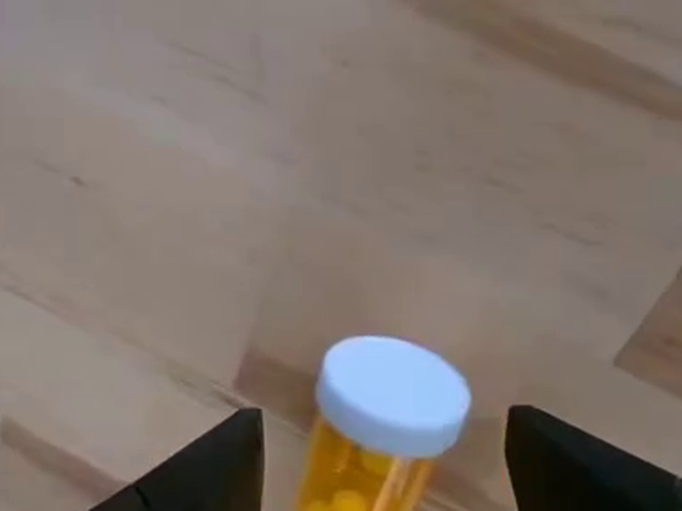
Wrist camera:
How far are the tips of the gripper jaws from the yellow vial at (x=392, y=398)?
0.9cm
